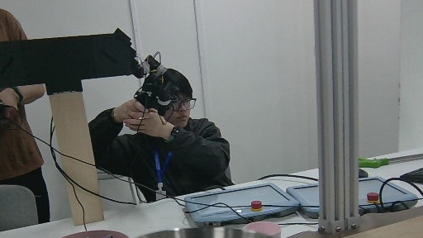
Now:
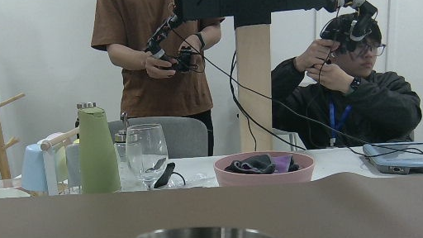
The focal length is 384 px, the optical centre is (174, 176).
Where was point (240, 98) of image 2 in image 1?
[63, 165]
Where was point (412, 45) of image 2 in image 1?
[222, 85]
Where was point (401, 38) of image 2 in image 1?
[212, 78]
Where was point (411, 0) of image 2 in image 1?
[216, 46]
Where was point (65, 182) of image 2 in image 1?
out of view
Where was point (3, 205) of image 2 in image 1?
out of view
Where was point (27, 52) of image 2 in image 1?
out of view
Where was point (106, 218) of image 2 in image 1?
out of view
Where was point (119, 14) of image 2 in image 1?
out of view
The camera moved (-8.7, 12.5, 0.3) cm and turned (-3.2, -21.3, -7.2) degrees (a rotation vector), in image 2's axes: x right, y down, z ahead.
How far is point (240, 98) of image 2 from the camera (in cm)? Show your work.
Same point in image 1: (63, 165)
Lens distortion: small
With the camera's turn undone = (63, 165) rotated by (3.2, 21.3, 7.2) degrees = (212, 139)
Parallax in y = 139 − 98 = 41 px
Pixels from centre = 139 − 176 = -37 px
Depth = (focal length × move down − pixels from centre × move ahead) ÷ parallax = (384 × 12.5 − (-37) × 0.3) ÷ 41 = (4800 − (-11.1)) ÷ 41 = 4811.1 ÷ 41 = 117.3 cm
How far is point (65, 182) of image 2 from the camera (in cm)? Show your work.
Same point in image 1: out of view, so can't triangulate
Depth by eye ≈ 79.1 cm
